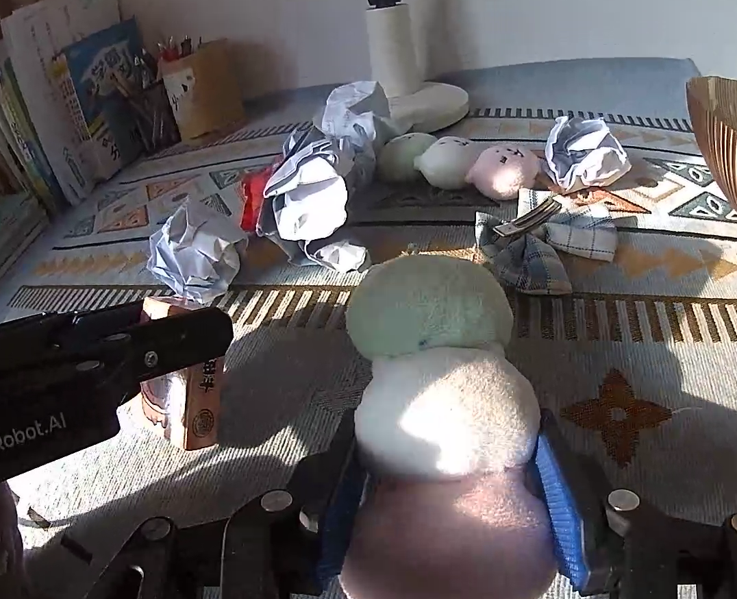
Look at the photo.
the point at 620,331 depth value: 164 mm
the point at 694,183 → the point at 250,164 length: 392 mm
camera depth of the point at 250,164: 391 mm
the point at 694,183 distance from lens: 239 mm
